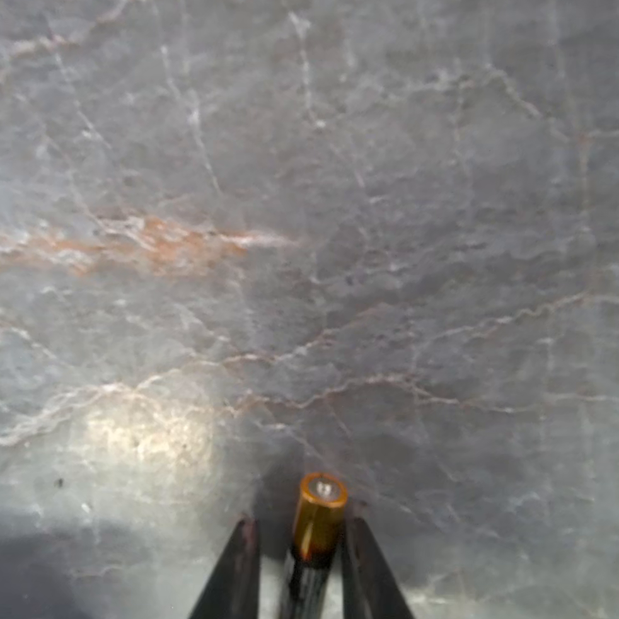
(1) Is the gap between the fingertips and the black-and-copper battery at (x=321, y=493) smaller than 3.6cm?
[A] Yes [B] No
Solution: A
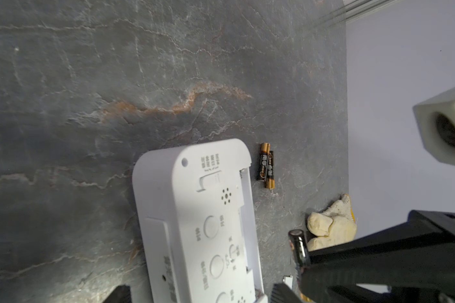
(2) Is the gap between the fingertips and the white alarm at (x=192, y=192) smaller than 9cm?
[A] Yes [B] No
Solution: A
